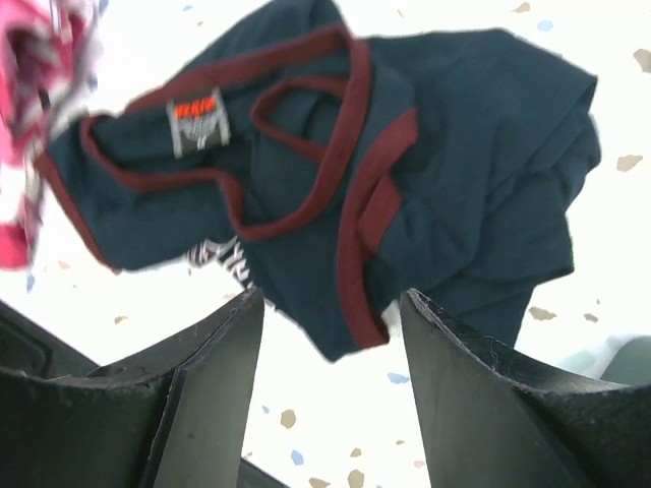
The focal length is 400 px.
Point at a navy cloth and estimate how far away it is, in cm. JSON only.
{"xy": [388, 167], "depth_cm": 23.5}
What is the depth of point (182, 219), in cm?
29.0
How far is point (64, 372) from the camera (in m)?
0.37
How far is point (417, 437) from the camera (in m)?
0.30
